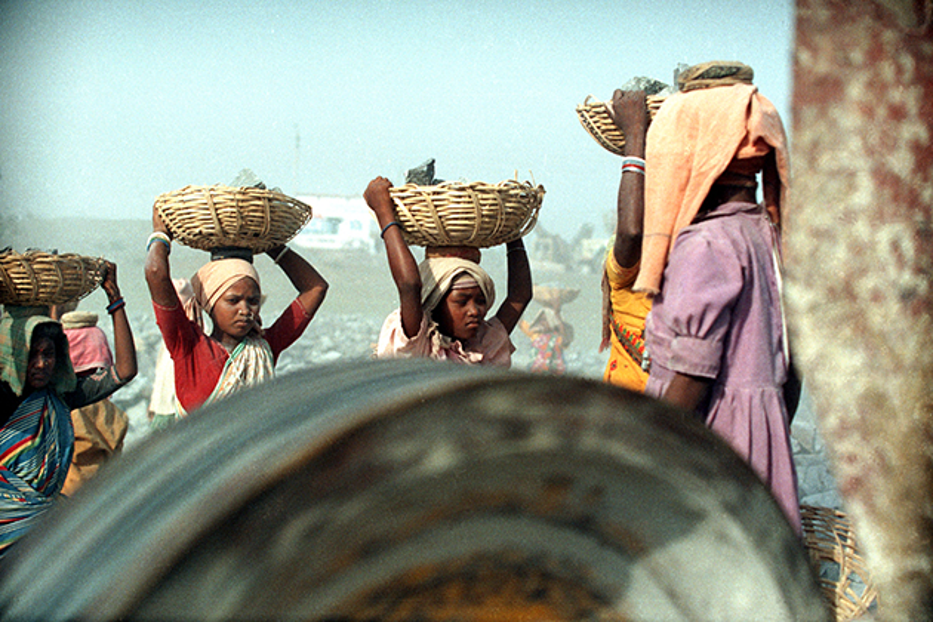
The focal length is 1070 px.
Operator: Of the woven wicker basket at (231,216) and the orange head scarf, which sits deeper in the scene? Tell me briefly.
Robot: The woven wicker basket is deeper.
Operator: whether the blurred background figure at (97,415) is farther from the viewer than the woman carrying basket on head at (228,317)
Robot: yes
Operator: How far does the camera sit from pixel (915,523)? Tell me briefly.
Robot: Approximately 147cm.
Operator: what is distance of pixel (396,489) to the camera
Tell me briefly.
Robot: I'd estimate 131cm.
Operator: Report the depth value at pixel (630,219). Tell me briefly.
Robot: The depth is 265cm.
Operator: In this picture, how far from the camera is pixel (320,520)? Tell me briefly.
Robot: 129cm from the camera.
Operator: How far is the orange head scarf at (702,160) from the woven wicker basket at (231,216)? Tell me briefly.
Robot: I'd say 134cm.
